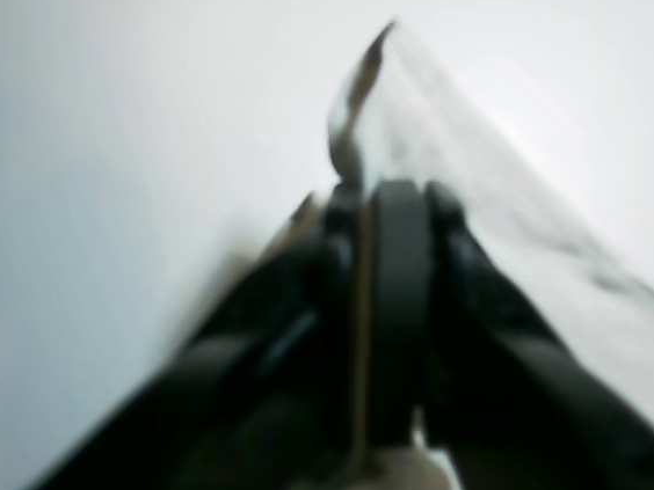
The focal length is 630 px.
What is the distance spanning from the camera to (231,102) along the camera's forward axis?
208 millimetres

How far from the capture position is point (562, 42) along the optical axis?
0.746ft

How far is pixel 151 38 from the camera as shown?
0.213m

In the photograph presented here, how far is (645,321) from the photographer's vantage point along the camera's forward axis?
0.190m

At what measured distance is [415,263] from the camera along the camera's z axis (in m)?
0.098

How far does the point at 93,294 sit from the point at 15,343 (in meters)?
0.023

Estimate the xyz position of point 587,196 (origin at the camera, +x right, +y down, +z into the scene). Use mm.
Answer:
(88, -16, 207)

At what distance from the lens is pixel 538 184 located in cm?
20.5

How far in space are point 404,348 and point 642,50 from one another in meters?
0.192

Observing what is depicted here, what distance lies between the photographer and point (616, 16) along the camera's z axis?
23.4 cm

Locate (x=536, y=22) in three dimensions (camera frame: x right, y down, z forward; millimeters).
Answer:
(78, -82, 229)

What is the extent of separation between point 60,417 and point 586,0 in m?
0.228

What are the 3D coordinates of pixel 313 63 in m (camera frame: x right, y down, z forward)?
(-0.004, -0.061, 0.215)

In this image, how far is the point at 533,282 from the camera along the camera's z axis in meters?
0.191

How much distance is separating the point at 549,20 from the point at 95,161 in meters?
0.166

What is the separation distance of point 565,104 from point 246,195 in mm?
116

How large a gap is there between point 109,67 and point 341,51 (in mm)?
75

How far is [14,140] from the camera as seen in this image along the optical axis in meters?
0.197
